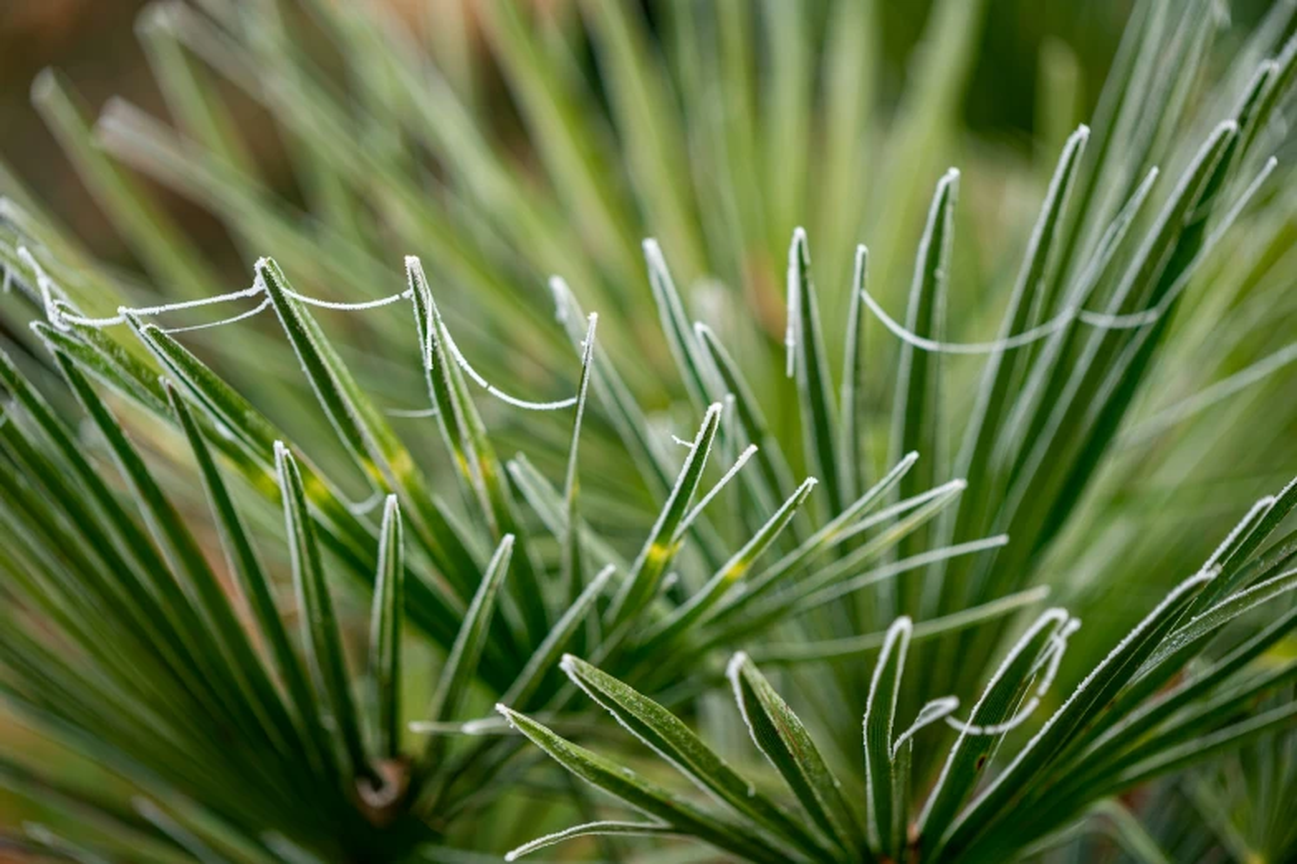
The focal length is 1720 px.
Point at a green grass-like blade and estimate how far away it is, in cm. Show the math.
Position in the image: (925, 366)
Edges: (902, 611), (942, 177)
Span in pixels = sqrt((942 - 902)^2 + (611 - 177)^2) = 436 px
Actual span: about 13.0 cm
Depth = focal length * actual span / span in pixels = 1720 * 13.0 / 436 = 51.3 cm
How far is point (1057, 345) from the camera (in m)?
0.52
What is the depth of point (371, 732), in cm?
53.0
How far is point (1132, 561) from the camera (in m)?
0.66
